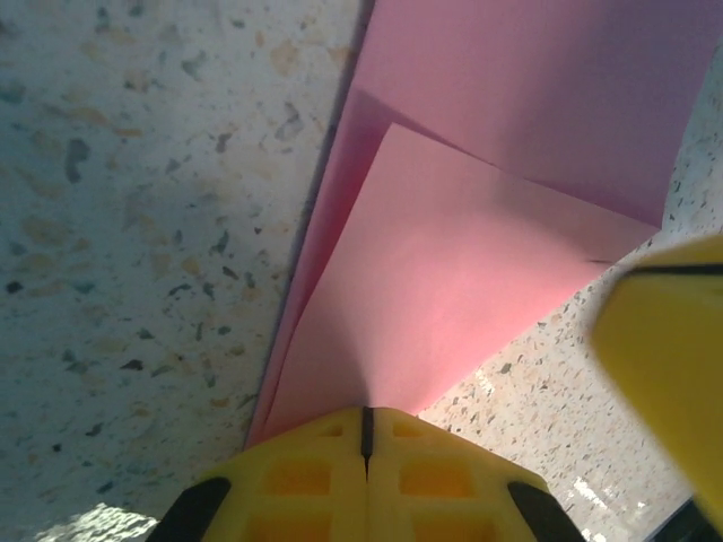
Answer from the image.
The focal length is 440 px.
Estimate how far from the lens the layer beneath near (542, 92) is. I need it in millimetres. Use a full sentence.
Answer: The range from the camera to the layer beneath near (542, 92) is 88 mm.
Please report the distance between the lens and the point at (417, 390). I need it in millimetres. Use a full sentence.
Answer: The point at (417, 390) has a depth from the camera of 98 mm.
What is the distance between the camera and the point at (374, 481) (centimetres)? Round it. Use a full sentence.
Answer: Measured from the camera, the point at (374, 481) is 6 cm away.
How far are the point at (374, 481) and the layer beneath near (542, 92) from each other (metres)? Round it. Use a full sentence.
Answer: A string stretched from the point at (374, 481) to the layer beneath near (542, 92) would measure 0.08 m.
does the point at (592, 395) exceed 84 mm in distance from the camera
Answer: Yes.
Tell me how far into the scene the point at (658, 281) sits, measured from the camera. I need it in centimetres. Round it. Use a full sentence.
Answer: Measured from the camera, the point at (658, 281) is 6 cm away.
